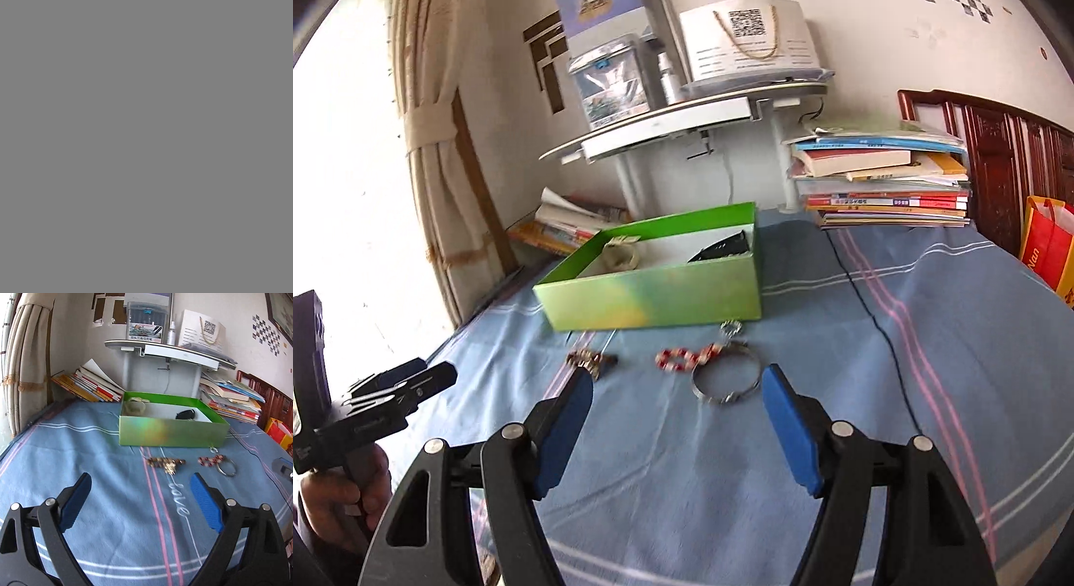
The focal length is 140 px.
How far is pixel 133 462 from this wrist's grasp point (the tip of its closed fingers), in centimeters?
14.1

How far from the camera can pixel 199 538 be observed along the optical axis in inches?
5.87

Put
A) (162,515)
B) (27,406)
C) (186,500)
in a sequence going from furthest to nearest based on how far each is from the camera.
(27,406), (186,500), (162,515)

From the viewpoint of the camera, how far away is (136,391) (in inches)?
26.14

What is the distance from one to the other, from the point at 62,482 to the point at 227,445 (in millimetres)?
420

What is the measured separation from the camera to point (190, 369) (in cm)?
61.4

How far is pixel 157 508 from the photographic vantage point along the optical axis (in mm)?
191

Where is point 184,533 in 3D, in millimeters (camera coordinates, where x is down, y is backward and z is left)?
(131, -156, -54)

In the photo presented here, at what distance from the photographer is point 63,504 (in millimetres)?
63

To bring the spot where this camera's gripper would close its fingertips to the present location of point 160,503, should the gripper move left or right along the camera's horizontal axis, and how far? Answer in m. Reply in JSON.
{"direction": "right", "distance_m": 0.029}

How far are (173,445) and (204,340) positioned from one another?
488 millimetres

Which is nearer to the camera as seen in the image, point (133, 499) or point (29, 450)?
point (133, 499)

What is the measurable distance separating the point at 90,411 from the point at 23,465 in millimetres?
283

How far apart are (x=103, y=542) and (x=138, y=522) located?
0.186 ft

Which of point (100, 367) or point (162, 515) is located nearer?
point (162, 515)

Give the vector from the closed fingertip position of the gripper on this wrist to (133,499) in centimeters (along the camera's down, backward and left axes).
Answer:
(6.1, -6.8, 1.2)

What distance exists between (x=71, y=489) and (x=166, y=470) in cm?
20.4

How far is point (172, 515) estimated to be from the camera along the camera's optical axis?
0.593ft

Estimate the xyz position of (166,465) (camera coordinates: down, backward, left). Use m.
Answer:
(0.051, -0.260, -0.039)

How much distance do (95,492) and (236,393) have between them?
1.929 feet

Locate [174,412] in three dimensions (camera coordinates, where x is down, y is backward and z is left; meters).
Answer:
(-0.094, -0.468, -0.098)

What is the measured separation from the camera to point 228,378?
55.1cm

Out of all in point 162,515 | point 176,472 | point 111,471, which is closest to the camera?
point 162,515

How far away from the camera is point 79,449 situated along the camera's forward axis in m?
0.275

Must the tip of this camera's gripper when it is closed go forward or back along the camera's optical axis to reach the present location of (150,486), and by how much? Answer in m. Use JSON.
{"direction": "forward", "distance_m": 0.095}

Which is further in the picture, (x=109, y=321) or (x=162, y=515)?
(x=109, y=321)

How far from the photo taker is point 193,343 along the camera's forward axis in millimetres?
370
